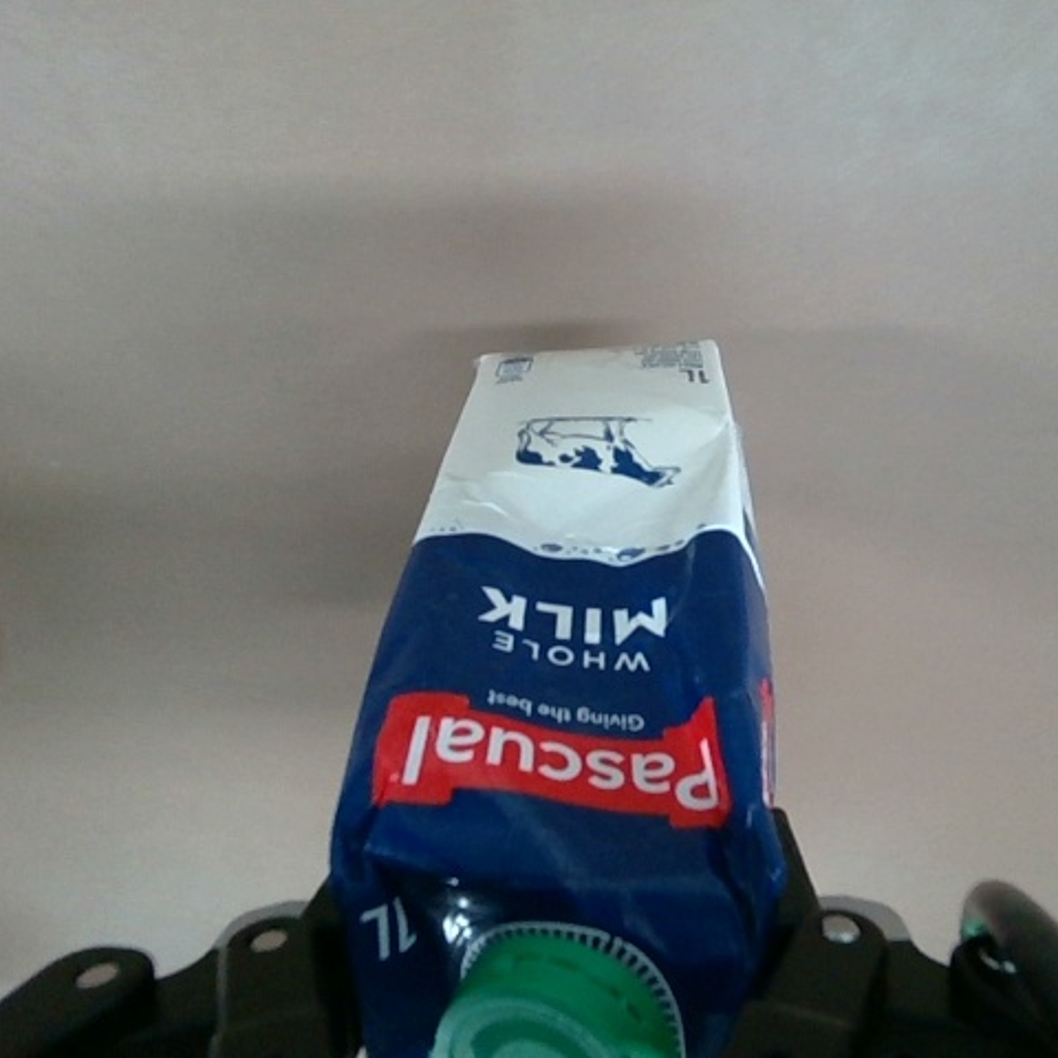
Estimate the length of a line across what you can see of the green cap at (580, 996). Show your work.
True size ≈ 2.6 cm
Opposite edges: (455, 996), (655, 996)
Size in the image = 655 − 455 = 200 px
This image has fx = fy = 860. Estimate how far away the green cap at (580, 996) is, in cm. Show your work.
Distance = focal length × true size ÷ size in the image = 860 × 2.6 ÷ 200 = 11.2 cm
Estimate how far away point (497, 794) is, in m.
0.121
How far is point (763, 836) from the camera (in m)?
0.121
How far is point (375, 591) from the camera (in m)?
0.425
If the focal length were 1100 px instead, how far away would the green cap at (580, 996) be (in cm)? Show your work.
Distance = focal length × true size ÷ size in the image = 1100 × 2.6 ÷ 200 = 14.3 cm
